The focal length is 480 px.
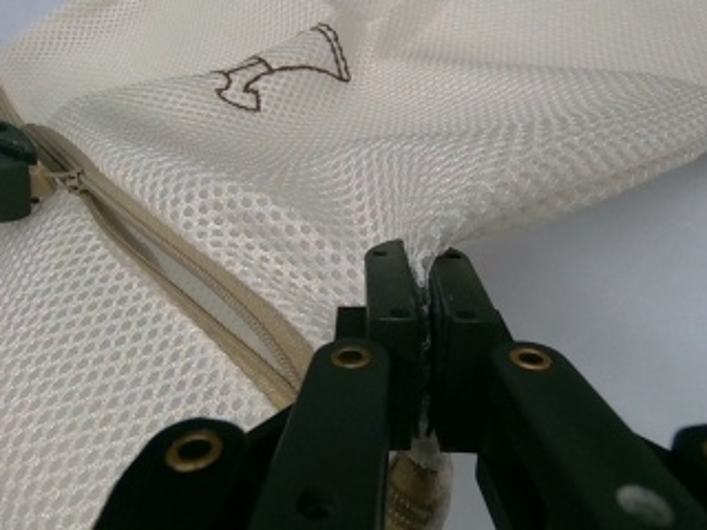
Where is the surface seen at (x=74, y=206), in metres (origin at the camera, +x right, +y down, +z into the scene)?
(-0.102, -0.021, 0.179)

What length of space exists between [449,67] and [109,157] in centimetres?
16.6

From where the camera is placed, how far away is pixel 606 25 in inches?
10.19

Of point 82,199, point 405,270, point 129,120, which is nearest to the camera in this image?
point 405,270

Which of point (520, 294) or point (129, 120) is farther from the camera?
point (129, 120)

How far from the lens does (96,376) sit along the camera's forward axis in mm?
135

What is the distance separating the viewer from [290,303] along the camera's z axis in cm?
12.3

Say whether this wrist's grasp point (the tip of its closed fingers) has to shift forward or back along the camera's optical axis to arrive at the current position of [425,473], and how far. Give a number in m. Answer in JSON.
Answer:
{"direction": "back", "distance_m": 0.025}

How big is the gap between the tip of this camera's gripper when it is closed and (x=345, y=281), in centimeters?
1.9

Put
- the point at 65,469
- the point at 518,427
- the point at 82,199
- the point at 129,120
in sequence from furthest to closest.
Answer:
1. the point at 129,120
2. the point at 82,199
3. the point at 65,469
4. the point at 518,427

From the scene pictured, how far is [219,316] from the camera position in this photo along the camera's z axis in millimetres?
134

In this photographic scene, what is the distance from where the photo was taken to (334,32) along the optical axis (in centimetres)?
26.9

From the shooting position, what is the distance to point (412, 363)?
0.08 metres

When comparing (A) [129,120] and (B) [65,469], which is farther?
(A) [129,120]

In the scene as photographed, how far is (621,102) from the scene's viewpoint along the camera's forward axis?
170 mm

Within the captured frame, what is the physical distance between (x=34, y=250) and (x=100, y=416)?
0.272 ft

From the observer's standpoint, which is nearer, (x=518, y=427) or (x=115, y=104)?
(x=518, y=427)

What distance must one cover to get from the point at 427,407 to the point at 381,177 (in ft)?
0.31

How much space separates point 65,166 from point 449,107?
16.6 cm

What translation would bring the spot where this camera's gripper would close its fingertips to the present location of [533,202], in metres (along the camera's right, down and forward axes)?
(0.037, -0.024, 0.019)

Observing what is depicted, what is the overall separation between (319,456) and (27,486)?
0.10 metres

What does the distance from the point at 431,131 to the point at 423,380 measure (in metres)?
0.16

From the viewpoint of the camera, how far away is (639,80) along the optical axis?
188 mm

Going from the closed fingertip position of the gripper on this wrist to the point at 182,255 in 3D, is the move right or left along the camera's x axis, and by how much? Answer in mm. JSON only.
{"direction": "left", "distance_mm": 64}

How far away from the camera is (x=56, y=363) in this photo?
14.3cm

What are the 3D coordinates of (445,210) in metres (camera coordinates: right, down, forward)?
(0.024, -0.014, 0.123)

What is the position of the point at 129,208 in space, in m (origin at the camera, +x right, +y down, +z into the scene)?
(-0.076, -0.019, 0.165)
